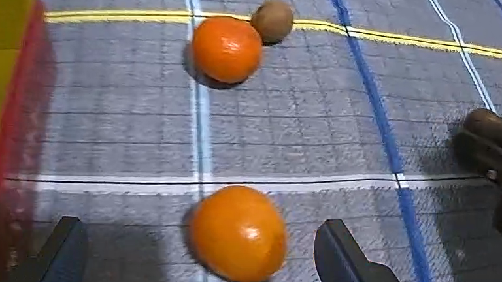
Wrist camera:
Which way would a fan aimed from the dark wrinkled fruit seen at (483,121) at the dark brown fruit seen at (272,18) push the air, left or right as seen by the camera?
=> left
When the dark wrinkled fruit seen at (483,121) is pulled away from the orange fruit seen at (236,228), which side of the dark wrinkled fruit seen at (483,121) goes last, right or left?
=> left
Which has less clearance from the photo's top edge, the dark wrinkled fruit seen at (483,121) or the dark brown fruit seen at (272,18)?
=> the dark brown fruit
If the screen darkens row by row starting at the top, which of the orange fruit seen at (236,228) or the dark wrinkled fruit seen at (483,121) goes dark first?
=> the dark wrinkled fruit
